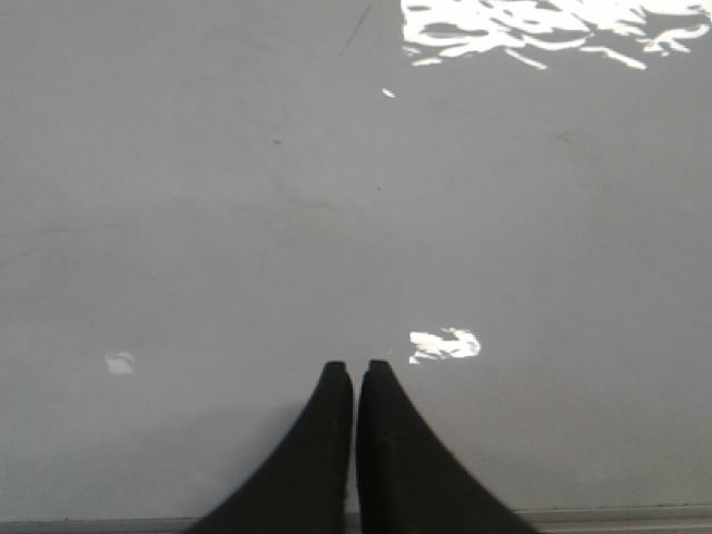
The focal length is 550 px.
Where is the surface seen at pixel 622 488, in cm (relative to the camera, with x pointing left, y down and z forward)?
(-6.8, 6.2, 14.1)

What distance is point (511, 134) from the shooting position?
149mm

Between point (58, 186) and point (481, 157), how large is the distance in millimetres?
116

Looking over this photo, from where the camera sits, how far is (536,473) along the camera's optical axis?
14.2cm

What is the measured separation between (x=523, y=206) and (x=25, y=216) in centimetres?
13.6

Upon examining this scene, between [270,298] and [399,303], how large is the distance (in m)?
0.035

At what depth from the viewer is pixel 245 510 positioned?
6.4 centimetres

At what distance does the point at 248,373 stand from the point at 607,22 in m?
0.136

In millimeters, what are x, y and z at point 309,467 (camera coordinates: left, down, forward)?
(6, 30, 74)

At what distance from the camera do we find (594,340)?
0.473ft

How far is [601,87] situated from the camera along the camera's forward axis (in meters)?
0.149

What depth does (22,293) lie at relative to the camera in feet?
0.493

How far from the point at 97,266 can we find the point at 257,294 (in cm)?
4.4

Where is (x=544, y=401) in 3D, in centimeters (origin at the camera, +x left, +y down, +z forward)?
(-4.9, 4.1, 14.4)

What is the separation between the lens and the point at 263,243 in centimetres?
14.9

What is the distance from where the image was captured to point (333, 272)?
0.148m

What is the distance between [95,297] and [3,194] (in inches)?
1.54

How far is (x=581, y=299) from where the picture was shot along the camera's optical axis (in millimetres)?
145
